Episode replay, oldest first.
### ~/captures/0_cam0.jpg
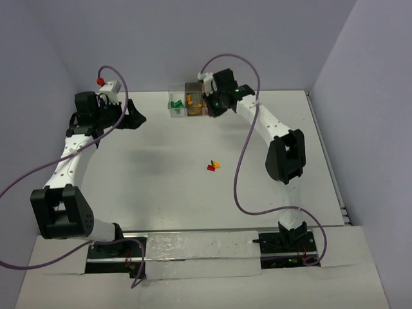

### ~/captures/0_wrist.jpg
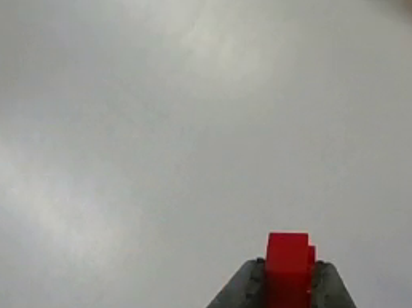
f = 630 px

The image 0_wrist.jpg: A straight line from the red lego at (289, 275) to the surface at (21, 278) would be 21.1 centimeters long.
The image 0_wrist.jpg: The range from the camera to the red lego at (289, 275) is 14.1 centimeters.
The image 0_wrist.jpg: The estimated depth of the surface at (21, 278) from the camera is 31.9 centimeters.
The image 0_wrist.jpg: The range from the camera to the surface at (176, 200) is 30.3 centimeters.
